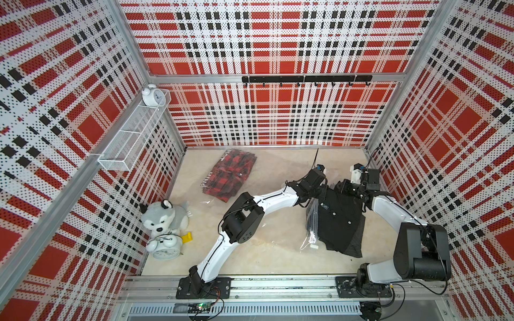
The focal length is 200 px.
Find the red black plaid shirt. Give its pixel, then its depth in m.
(223, 180), 1.039 m
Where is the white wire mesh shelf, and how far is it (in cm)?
(138, 133), 71.0 cm
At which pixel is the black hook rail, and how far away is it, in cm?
(351, 79), 90.7 cm
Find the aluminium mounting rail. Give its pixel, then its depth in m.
(143, 289), 0.771 m
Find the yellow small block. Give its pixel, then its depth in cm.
(188, 237), 85.5 cm
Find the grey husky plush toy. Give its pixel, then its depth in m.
(162, 217), 0.742 m
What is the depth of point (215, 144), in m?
1.28
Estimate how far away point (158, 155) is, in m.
1.02
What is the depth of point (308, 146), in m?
1.32
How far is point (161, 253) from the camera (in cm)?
78.7
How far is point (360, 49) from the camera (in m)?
0.84
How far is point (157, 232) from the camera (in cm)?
74.1
